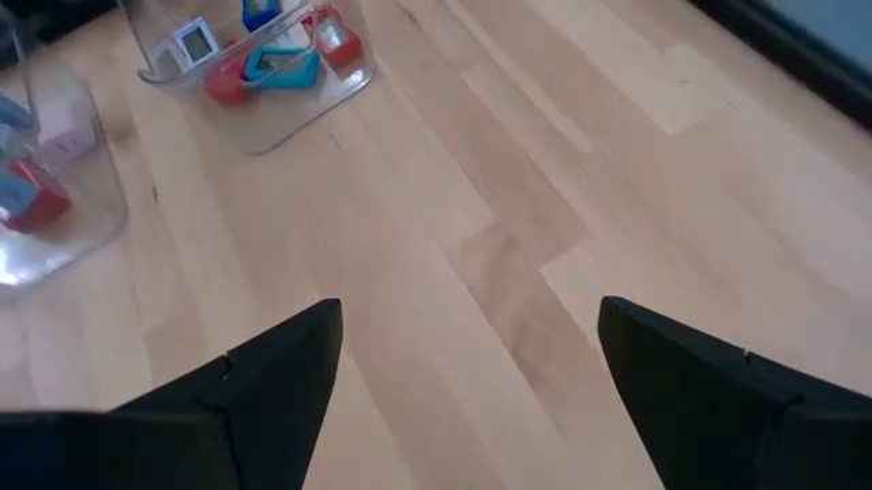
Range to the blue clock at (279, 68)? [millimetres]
408 mm.
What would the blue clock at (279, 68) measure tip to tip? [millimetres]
70 mm.
